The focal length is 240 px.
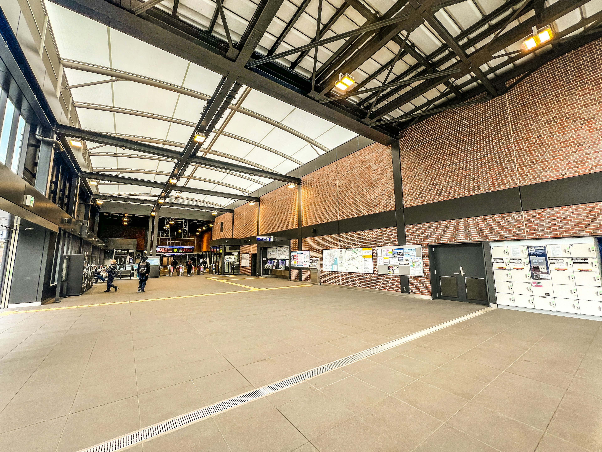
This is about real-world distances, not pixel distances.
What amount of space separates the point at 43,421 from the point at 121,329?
3297 mm

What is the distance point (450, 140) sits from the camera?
8406 millimetres

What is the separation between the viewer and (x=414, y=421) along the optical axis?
85.5 inches

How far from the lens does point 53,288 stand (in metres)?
9.34

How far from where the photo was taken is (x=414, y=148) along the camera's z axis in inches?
371

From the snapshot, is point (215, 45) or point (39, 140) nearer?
point (215, 45)

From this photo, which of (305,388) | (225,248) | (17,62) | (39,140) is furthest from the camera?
(225,248)

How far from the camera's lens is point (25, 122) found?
25.0 ft

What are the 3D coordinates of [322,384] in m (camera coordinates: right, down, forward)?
(0.25, 1.86, 2.82)

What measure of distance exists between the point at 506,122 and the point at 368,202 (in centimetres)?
530

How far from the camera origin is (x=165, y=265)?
28.9 meters

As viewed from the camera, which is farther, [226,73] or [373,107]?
[373,107]

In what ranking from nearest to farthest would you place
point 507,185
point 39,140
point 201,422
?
point 201,422, point 507,185, point 39,140

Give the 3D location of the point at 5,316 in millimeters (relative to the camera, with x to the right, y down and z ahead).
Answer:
(-7801, 2385, 6352)

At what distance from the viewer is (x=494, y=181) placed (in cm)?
730

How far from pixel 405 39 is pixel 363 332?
659 cm

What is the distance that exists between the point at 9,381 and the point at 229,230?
2320 centimetres

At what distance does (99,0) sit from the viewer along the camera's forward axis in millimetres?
4309

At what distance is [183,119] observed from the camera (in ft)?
33.5

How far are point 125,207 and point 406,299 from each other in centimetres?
2495

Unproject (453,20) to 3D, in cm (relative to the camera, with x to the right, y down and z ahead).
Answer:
(369, -498, 583)

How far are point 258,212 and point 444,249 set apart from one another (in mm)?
14923

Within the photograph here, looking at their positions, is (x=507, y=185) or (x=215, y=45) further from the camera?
(x=507, y=185)
